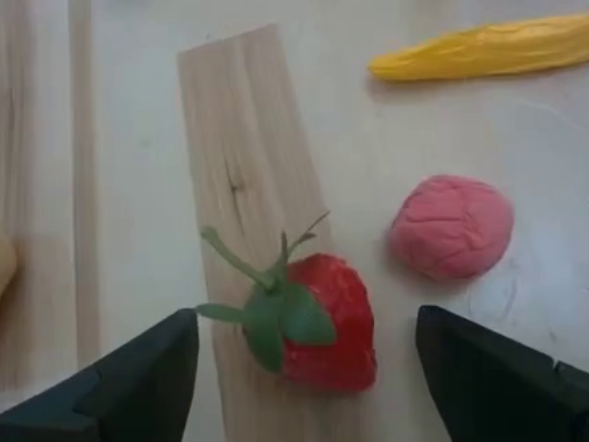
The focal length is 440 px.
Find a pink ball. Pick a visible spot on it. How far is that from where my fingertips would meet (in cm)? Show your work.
Where the fingertips would meet: pixel (310, 322), depth ≈ 10.9 cm
Pink ball: pixel (450, 229), depth ≈ 10.1 cm
Forward = object depth − fingertip depth = 10.1 − 10.9 = -0.8 cm
Right of the fingertips ≈ 3.1 cm
Down from the fingertips ≈ -2.3 cm
Distance = √(forward² + right² + down²) = √((-0.8)² + 3.1² + (-2.3)²) = 3.9 cm
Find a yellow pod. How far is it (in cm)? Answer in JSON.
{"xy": [535, 45], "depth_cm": 12.2}
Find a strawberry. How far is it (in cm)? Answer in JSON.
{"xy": [306, 317], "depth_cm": 9.1}
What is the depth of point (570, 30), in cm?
11.9
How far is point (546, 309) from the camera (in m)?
0.110
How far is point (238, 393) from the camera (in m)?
0.121
